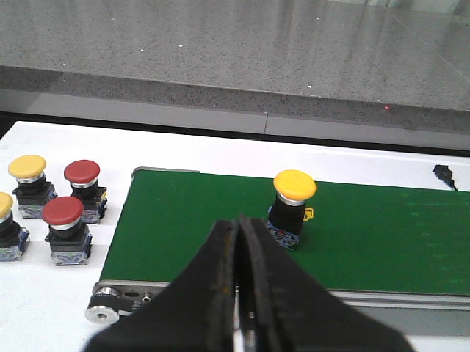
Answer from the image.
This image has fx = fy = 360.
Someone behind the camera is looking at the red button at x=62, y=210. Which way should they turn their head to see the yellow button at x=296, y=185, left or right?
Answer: right
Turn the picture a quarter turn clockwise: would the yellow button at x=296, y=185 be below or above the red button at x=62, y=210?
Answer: below
